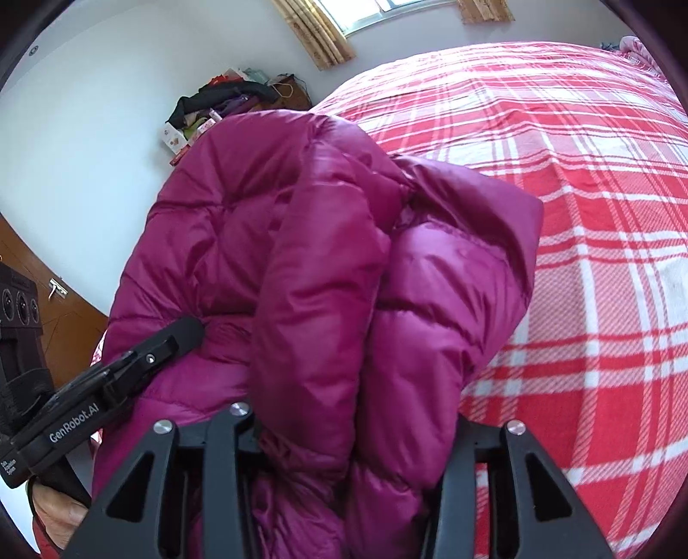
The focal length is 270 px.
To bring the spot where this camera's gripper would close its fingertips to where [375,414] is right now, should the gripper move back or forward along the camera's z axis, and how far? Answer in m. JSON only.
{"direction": "back", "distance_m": 0.058}

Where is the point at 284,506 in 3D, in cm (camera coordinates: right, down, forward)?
(-1.8, 7.0, 6.5)

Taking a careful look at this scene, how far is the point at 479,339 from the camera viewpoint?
7.9cm

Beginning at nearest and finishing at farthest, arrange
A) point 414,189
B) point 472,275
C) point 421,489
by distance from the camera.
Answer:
point 421,489 < point 472,275 < point 414,189

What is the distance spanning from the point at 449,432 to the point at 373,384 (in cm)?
2.8

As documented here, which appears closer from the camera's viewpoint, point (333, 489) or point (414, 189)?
point (333, 489)

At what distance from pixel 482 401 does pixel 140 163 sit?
2145mm

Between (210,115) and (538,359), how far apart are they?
192.4 centimetres

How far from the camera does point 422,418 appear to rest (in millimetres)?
65

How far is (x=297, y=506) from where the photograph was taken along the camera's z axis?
0.213 ft

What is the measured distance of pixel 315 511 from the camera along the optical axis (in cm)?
6.3

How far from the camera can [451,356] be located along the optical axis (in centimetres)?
7.1

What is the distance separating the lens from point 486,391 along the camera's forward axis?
0.093 metres

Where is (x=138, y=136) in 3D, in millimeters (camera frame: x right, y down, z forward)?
(-1448, -1155, 1229)

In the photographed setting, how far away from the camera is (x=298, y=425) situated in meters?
0.071

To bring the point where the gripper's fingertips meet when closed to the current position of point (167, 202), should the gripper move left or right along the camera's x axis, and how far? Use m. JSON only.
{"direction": "left", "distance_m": 0.089}

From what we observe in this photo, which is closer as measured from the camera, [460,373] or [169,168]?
[460,373]

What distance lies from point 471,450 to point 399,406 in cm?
3.0

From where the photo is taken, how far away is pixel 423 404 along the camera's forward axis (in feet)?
0.218

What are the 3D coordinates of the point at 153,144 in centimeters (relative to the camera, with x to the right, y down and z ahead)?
(-135.9, -111.2, 133.8)

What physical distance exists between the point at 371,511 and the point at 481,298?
3.12 inches

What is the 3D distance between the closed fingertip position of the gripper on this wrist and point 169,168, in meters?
2.095

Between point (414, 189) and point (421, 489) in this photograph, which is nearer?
point (421, 489)

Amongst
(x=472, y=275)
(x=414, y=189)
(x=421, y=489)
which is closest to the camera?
(x=421, y=489)

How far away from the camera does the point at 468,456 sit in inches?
2.41

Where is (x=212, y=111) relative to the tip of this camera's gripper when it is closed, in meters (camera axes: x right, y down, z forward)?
(-0.830, -1.256, 1.148)

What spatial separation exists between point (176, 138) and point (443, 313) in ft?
6.657
